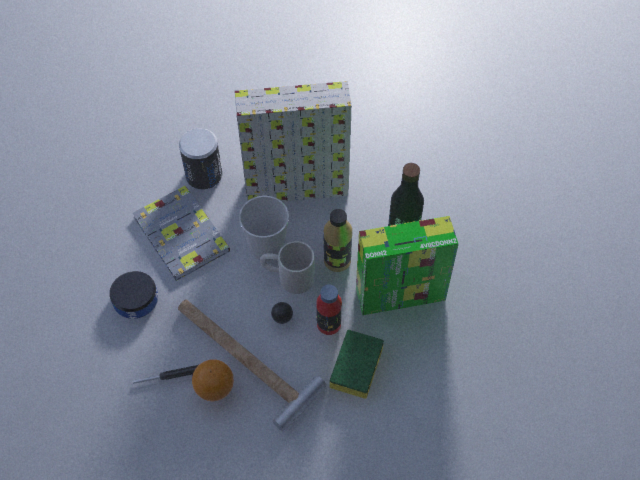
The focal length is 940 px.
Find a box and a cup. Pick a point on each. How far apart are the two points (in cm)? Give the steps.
Box: at (295, 140), depth: about 170.2 cm
Cup: at (264, 223), depth: about 179.8 cm
Gap in the image plane: about 16.0 cm
Depth gap = 179.8 - 170.2 = 9.6 cm
Straight-line distance = sqrt(gap in the image plane^2 + depth gap^2) = sqrt(16.0^2 + 9.6^2) = 18.7 cm
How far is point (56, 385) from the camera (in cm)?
166.1
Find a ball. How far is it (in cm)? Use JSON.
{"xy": [282, 312], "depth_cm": 169.2}
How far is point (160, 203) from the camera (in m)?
1.845
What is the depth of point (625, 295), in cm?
175.0
